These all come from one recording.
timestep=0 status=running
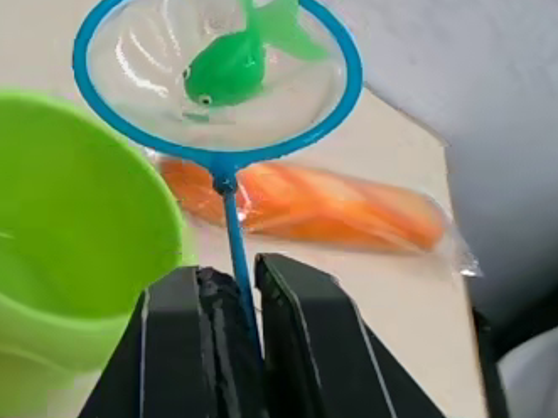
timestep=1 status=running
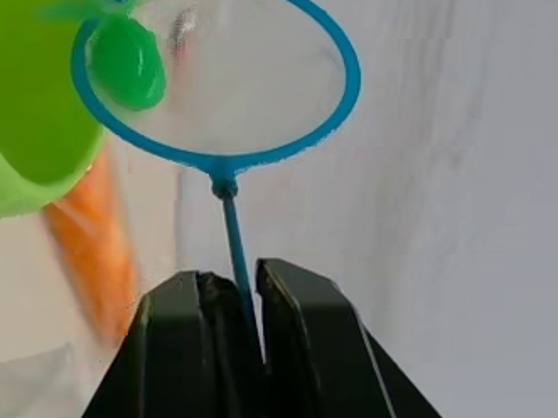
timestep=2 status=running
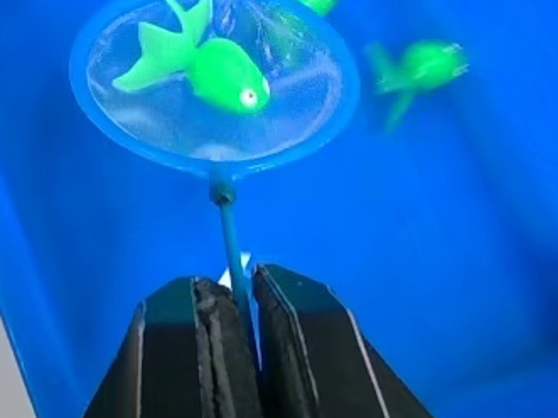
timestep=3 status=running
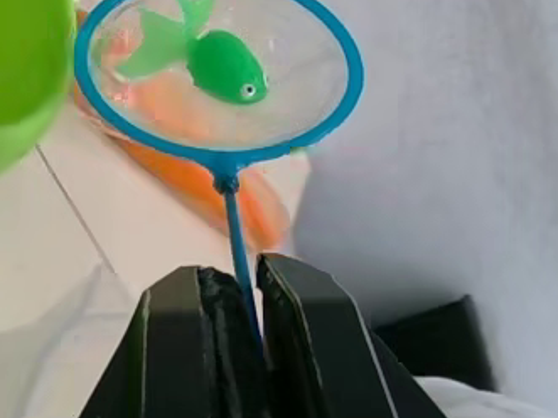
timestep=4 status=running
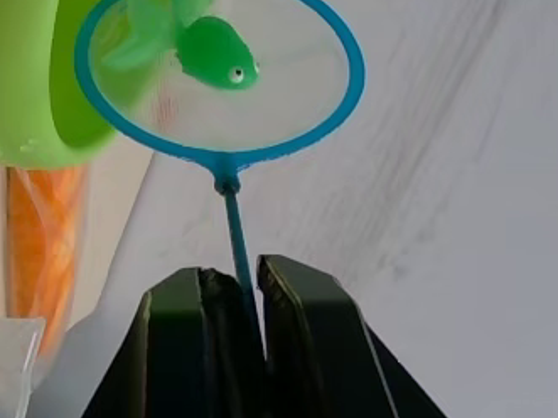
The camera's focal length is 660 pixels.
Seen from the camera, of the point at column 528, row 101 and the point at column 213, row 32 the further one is the point at column 528, row 101.
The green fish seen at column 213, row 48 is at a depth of eighteen centimetres.
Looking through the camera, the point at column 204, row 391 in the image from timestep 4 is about six centimetres away.
